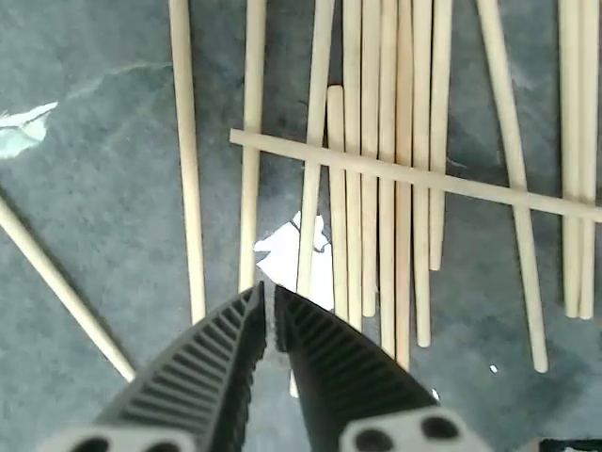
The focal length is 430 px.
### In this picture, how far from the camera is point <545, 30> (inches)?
4.9 inches

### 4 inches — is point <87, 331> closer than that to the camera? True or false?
false

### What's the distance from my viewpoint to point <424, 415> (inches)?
3.0 inches

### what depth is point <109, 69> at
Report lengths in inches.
4.8 inches

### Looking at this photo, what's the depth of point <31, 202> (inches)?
5.8 inches

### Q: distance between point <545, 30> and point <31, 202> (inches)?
6.7 inches

